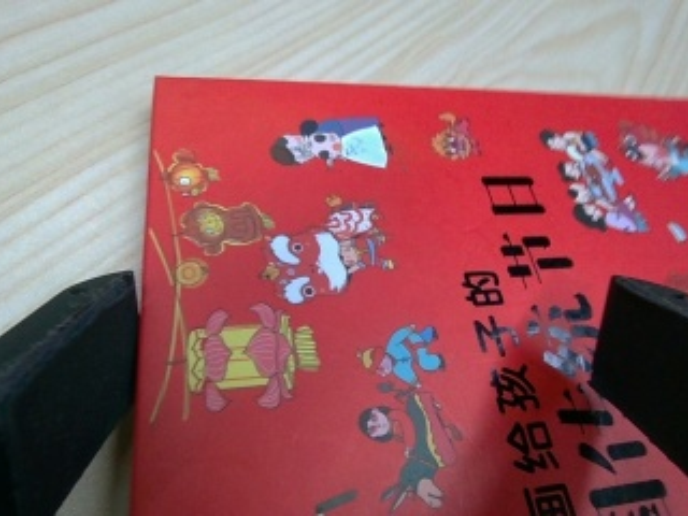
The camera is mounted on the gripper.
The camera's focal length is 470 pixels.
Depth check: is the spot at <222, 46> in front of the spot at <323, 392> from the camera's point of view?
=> nope
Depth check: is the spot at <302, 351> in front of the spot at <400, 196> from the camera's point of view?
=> yep
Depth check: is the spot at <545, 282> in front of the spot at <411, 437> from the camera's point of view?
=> nope
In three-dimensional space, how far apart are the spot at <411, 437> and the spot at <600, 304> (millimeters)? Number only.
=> 53
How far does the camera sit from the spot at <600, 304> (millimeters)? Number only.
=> 102
